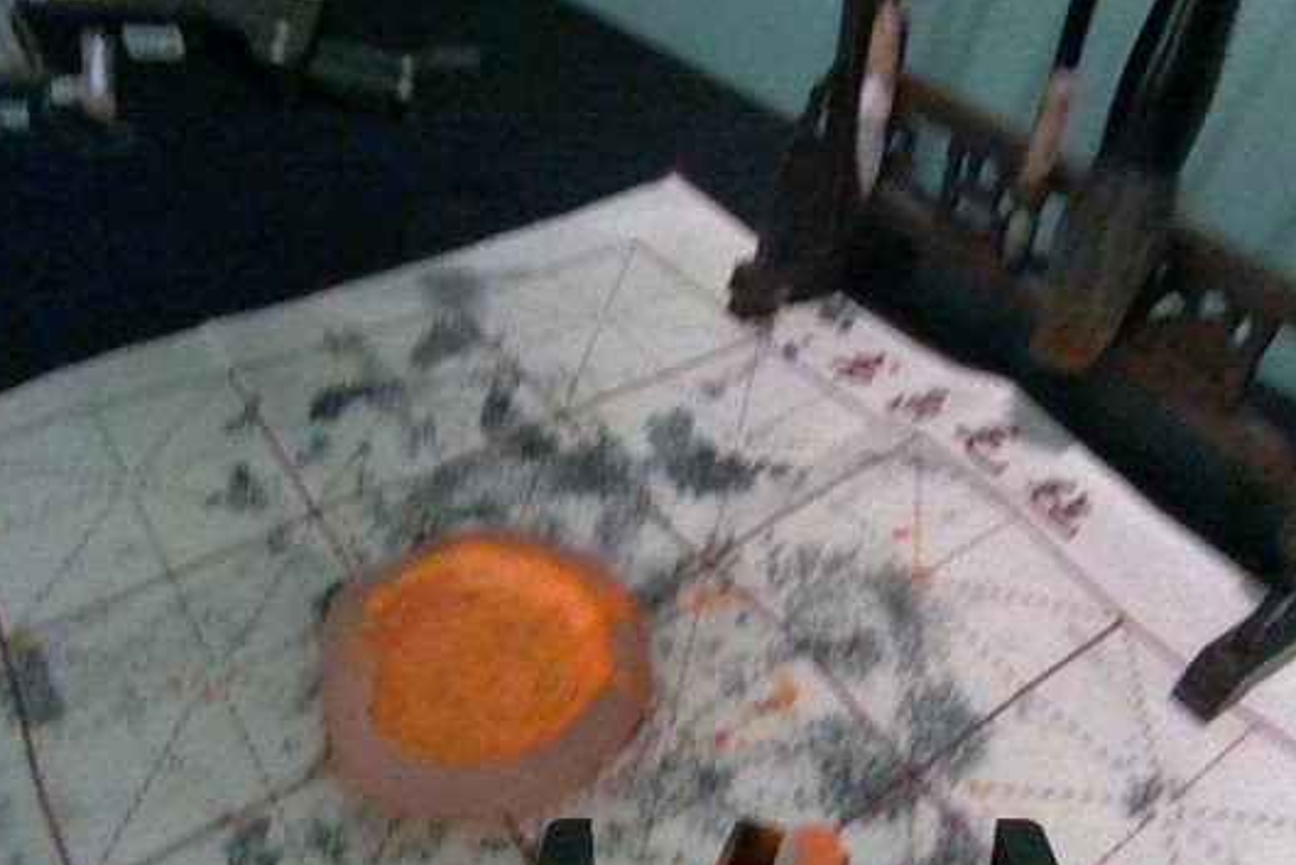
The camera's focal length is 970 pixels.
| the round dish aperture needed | 3.7 inches |
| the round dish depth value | 10.1 inches |
